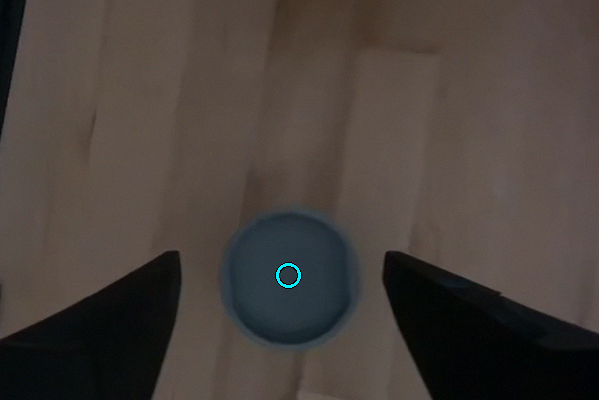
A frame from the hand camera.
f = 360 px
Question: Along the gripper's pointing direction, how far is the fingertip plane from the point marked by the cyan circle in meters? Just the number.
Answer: 0.041

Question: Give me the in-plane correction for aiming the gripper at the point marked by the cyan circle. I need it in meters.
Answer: right: 0.005 and down: 0.030

